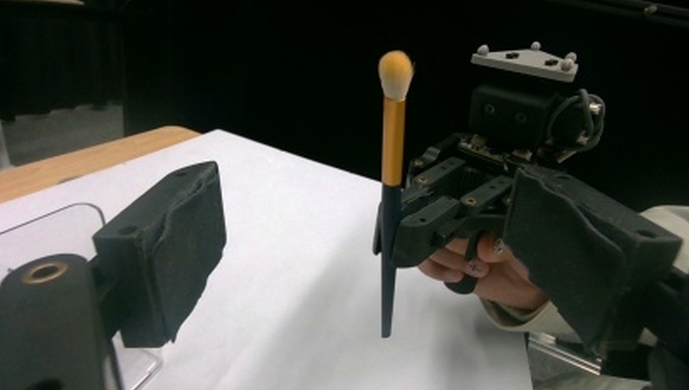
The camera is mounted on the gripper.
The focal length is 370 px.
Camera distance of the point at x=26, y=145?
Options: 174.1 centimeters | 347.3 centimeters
174.1 centimeters

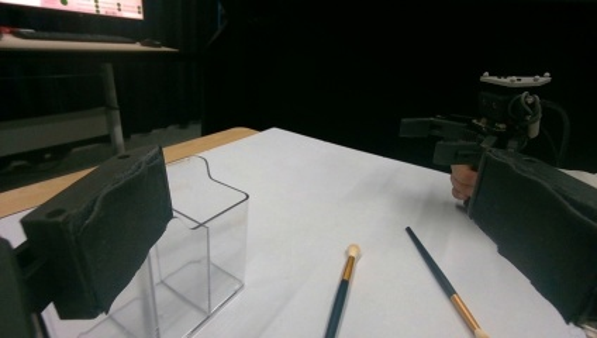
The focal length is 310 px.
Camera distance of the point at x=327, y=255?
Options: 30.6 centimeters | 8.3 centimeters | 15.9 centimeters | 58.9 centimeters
30.6 centimeters

